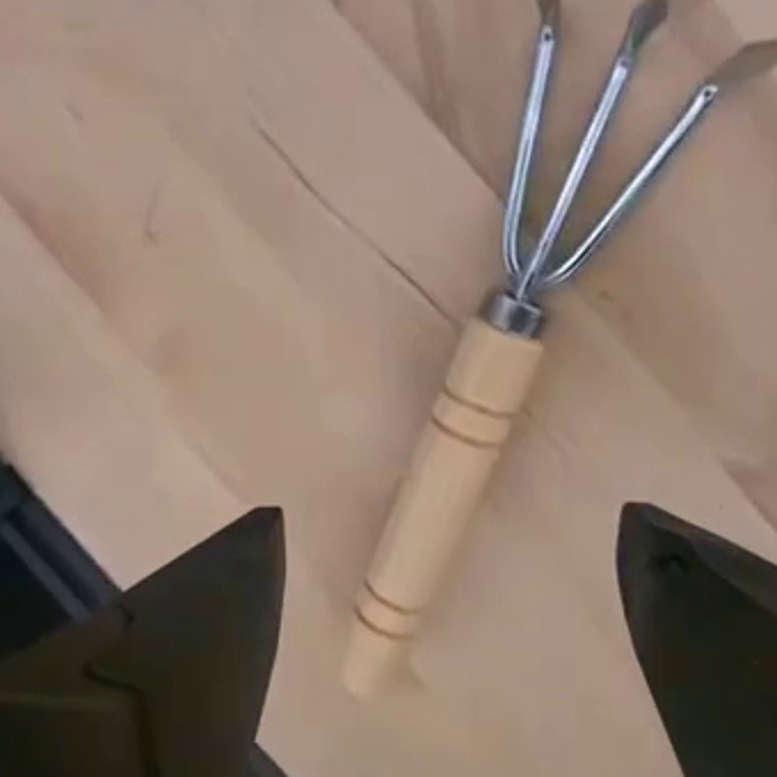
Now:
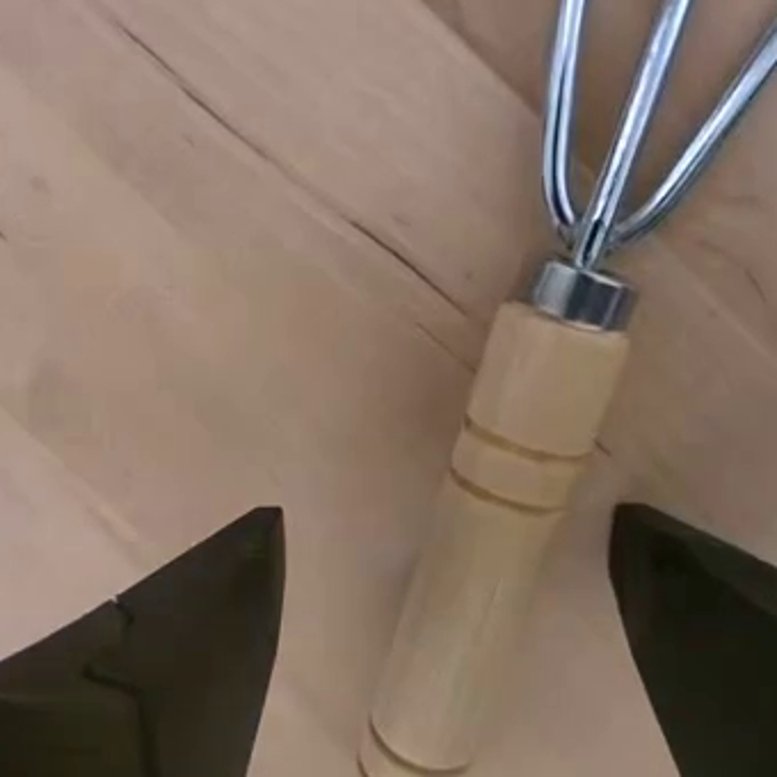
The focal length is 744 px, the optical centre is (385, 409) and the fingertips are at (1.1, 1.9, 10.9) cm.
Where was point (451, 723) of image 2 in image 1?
[419, 580]
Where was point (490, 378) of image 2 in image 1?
[460, 362]
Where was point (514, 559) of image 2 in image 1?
[468, 475]
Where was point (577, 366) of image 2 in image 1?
[512, 359]
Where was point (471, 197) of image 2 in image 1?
[458, 250]
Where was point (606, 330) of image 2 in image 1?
[531, 339]
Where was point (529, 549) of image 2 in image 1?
[480, 469]
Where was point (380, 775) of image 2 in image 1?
[371, 613]
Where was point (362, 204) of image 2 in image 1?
[392, 247]
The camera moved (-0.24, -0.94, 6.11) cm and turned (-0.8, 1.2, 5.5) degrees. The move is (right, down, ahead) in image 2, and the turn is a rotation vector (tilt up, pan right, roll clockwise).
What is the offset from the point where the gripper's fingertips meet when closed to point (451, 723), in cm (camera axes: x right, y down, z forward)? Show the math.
Same point in image 1: (419, 580)
Lens distortion: small
With the camera's turn undone = (419, 580) rotated by (0.8, -1.2, -5.5) degrees = (419, 566)
Disparity in y = 566 − 723 = -157 px
Pixels from centre = 566 − 409 = 157 px
Depth = (focal length × move down − pixels from centre × move ahead) ÷ disparity = (744 × (-0.94) − 157 × 6.11) ÷ (-157) = (-699.36 − 959.27) ÷ (-157) = -1658.63 ÷ (-157) = 10.6 cm
Right of the camera = (x − centre x) × depth ÷ focal length = (451 − 385) × 10.6 ÷ 744 = 0.9 cm
Down from the camera = (y − centre y) × depth ÷ focal length = (723 − 409) × 10.6 ÷ 744 = 4.5 cm
Offset = (right, down, depth) − fingertips = (0.9, 4.5, 10.6) − (1.1, 1.9, 10.9) = (-0.2, 2.6, -0.3) cm
Between the fingers? no
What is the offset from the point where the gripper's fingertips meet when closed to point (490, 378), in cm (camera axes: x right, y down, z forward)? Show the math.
Same point in image 1: (460, 362)
Lens distortion: small
With the camera's turn undone = (460, 362) rotated by (0.8, -1.2, -5.5) degrees = (439, 345)
Disparity in x = 439 − 490 = -51 px
Pixels from centre = 439 − 385 = 54 px
Depth = (focal length × move right − pixels from centre × move ahead) ÷ disparity = (744 × (-0.24) − 54 × 6.11) ÷ (-51) = (-178.56 − 329.94) ÷ (-51) = -508.5 ÷ (-51) = 10.0 cm
Right of the camera = (x − centre x) × depth ÷ focal length = (490 − 385) × 10.0 ÷ 744 = 1.4 cm
Down from the camera = (y − centre y) × depth ÷ focal length = (378 − 409) × 10.0 ÷ 744 = -0.4 cm
Offset = (right, down, depth) − fingertips = (1.4, -0.4, 10.0) − (1.1, 1.9, 10.9) = (0.3, -2.3, -0.9) cm
Between the fingers? no
